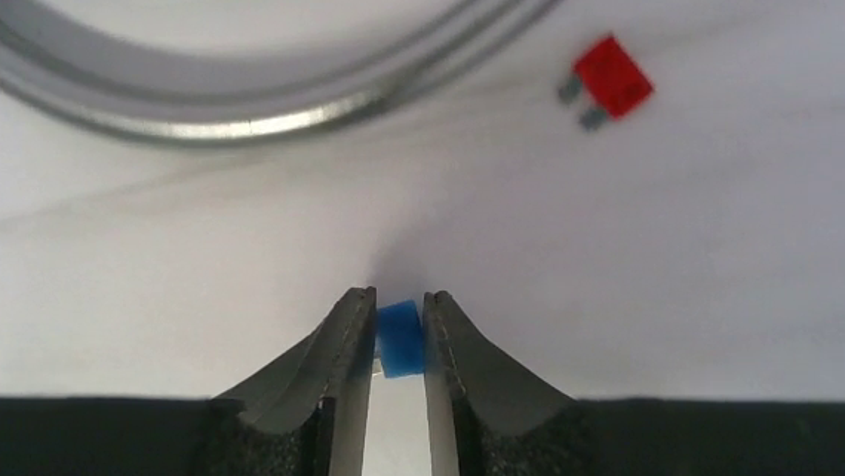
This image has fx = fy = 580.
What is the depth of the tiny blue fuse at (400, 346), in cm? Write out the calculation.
Real span: about 1.7 cm
Edges: (395, 304), (404, 375)
Apparent span = sqrt((404 - 395)^2 + (375 - 304)^2) = 72 px
Depth = focal length * real span / apparent span = 580 * 1.7 / 72 = 13.7 cm
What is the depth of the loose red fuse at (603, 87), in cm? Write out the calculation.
Real span: about 1.8 cm
Edges: (578, 57), (625, 114)
Apparent span = sqrt((625 - 578)^2 + (114 - 57)^2) = 74 px
Depth = focal length * real span / apparent span = 580 * 1.8 / 74 = 14.1 cm
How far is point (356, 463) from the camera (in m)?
0.112
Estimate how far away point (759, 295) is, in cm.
14.2
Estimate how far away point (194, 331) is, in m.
0.150
